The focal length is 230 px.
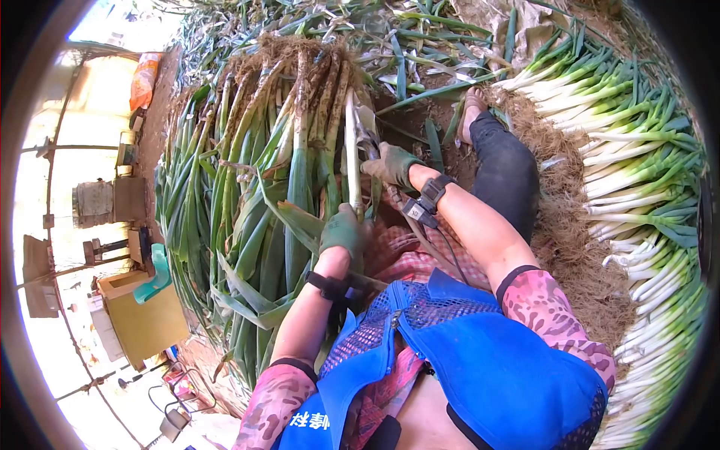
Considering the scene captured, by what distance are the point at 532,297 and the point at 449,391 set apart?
145 mm

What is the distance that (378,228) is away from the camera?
54.5 centimetres

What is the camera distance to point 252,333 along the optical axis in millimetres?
446

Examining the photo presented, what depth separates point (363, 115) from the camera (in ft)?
1.826

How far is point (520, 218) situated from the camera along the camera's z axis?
0.347 m

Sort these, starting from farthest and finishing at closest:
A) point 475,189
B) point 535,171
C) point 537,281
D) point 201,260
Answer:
1. point 201,260
2. point 475,189
3. point 535,171
4. point 537,281

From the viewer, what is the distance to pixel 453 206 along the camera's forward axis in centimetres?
34.6

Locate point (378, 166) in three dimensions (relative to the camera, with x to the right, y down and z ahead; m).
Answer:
(0.026, -0.120, 0.419)

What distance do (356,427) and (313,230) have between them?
0.355 meters

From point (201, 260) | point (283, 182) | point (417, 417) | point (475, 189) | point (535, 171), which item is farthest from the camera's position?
point (201, 260)

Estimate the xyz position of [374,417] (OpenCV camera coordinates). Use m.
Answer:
(0.008, 0.156, 0.146)

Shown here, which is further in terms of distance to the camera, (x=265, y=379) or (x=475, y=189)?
(x=475, y=189)

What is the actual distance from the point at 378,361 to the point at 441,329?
0.072 meters

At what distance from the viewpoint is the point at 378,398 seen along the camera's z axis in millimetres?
170

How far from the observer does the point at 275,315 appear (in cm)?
36.5

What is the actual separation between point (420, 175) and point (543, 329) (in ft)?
0.989

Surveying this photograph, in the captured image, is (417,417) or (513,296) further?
(513,296)

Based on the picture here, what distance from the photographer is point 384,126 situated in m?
0.788

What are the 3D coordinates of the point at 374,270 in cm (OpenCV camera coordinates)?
(2.0, 8.3, 48.2)

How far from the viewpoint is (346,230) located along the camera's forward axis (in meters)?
0.389

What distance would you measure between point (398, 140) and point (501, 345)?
0.764 meters

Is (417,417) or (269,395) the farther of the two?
(269,395)

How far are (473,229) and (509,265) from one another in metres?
0.081
